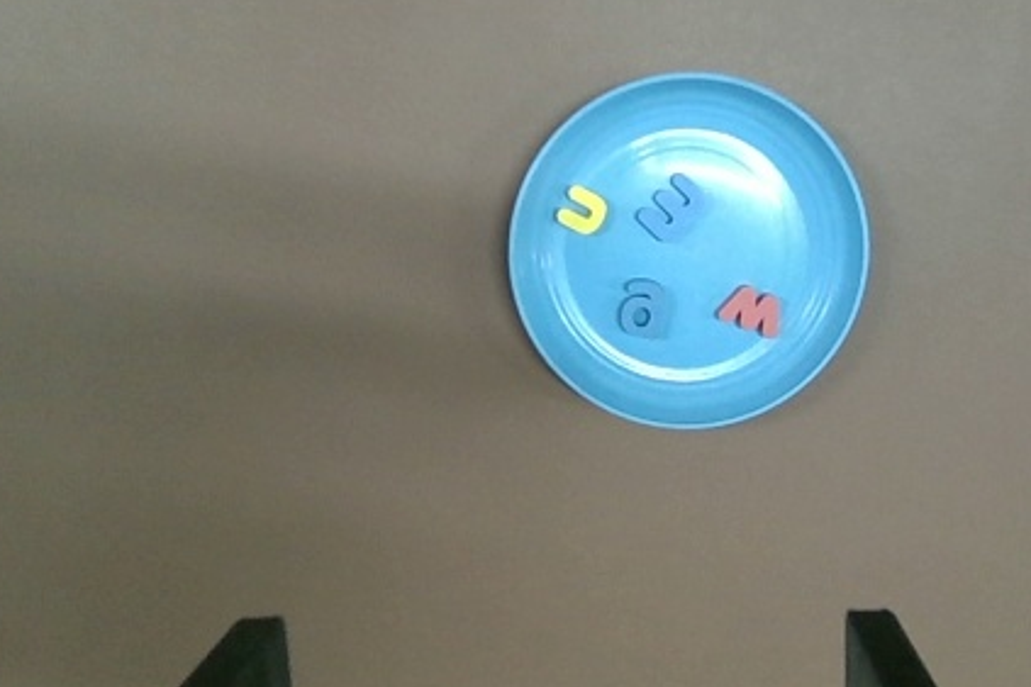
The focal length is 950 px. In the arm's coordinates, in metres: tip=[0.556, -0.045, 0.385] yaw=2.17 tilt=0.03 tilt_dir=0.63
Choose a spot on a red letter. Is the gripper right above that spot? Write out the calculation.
Red letter: at (754, 313)
Going straight down, the gripper lands at: (605, 290)
Gap right in the picture ~ 0.084 m
Gap up in the picture ~ -0.014 m
Picture right, in the arm's axes = (cos(yaw), sin(yaw)) = (cos(2.17), sin(2.17)) = (-0.564, 0.826)
Picture up, in the arm's axes = (-sin(yaw), cos(yaw)) = (-0.826, -0.564)
Move = gap right * picture right + gap up * picture up = 0.084 * (-0.564, 0.826) + (-0.014) * (-0.826, -0.564) = (-0.036, 0.077) m
New position = tip + move = (0.556, -0.045) + (-0.036, 0.077) = (0.520, 0.032) m
Distance to move = sqrt((-0.036)**2 + 0.077**2) = 0.085 m
Lined up (within 0.02 m)? 0.085 >= 0.02, so no
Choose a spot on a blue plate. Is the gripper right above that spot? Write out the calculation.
Blue plate: at (688, 247)
Going straight down, the gripper lands at: (605, 290)
Gap right in the picture ~ 0.047 m
Gap up in the picture ~ 0.024 m
Picture right, in the arm's axes = (cos(yaw), sin(yaw)) = (cos(2.17), sin(2.17)) = (-0.564, 0.826)
Picture up, in the arm's axes = (-sin(yaw), cos(yaw)) = (-0.826, -0.564)
Move = gap right * picture right + gap up * picture up = 0.047 * (-0.564, 0.826) + 0.024 * (-0.826, -0.564) = (-0.046, 0.025) m
New position = tip + move = (0.556, -0.045) + (-0.046, 0.025) = (0.510, -0.020) m
Distance to move = sqrt((-0.046)**2 + 0.025**2) = 0.052 m
Lined up (within 0.02 m)? 0.052 >= 0.02, so no
